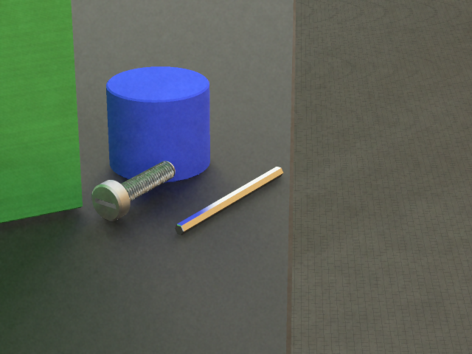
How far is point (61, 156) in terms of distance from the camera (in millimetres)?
570

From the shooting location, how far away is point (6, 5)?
0.530m

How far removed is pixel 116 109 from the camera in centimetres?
60.9

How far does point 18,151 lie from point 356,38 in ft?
10.113

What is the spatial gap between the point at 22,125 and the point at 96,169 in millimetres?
85

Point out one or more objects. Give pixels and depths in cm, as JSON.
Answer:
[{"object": "bolt", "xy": [120, 195], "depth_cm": 56.8}]

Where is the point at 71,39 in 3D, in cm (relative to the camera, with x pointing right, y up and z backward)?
(-7.6, 6.3, -55.0)

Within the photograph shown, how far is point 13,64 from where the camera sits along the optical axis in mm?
542

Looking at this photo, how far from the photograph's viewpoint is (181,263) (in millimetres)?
537

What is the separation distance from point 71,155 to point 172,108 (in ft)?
0.199

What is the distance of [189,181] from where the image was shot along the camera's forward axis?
0.620 m

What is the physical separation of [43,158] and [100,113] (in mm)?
147

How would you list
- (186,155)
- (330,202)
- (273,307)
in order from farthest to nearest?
(330,202) > (186,155) > (273,307)

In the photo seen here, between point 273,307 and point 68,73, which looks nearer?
point 273,307

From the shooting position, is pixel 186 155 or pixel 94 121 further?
pixel 94 121

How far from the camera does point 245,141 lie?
2.197ft

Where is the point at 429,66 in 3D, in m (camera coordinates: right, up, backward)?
(0.543, 0.311, -3.348)

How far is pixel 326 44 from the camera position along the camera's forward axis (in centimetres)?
352.6
